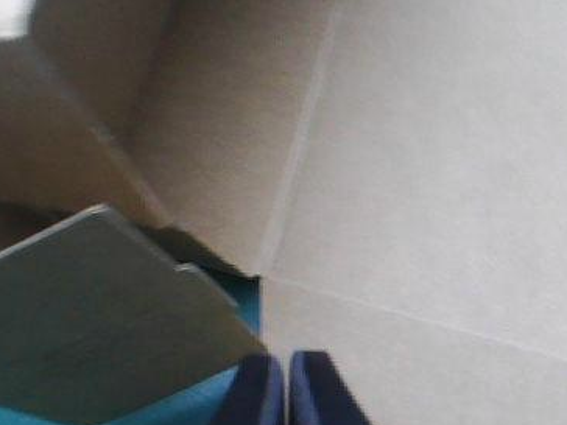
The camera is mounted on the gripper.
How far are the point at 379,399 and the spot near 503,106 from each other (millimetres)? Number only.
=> 155
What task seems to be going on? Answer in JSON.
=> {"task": "handling or folding a cardboard box"}
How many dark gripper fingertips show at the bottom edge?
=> Two dark fingertips show at the bottom edge.
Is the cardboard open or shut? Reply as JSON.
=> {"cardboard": "open"}
